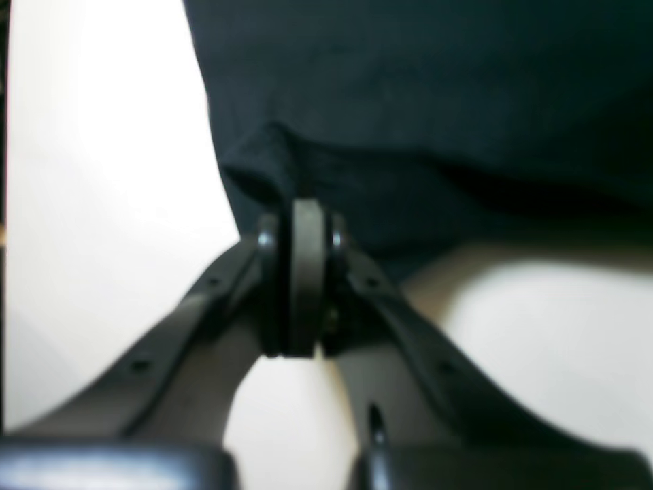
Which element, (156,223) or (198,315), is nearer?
(198,315)

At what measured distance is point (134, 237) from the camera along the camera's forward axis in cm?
26.9

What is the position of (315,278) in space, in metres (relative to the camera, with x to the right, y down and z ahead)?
(-0.003, 0.009, 0.099)

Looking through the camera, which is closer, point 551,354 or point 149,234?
point 551,354

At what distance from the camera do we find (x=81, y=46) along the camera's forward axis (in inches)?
13.82

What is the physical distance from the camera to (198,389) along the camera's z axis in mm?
67

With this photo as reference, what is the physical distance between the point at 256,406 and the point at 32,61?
0.443 metres

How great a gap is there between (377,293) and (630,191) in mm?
142

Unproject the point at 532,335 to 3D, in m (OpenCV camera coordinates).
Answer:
(0.093, 0.041, 0.177)

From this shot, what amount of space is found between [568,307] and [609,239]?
34 millimetres

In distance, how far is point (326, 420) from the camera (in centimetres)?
19.6

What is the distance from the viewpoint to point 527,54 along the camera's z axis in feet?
0.641

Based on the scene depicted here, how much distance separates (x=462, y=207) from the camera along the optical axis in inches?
7.27

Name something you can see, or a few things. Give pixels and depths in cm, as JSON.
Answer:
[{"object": "table", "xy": [109, 170], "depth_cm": 29.4}, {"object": "t-shirt", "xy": [464, 101], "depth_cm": 19.9}]

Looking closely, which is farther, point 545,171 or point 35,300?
point 35,300

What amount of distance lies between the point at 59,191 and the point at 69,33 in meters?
0.185

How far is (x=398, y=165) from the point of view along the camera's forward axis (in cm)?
19.9

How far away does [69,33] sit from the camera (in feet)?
1.197
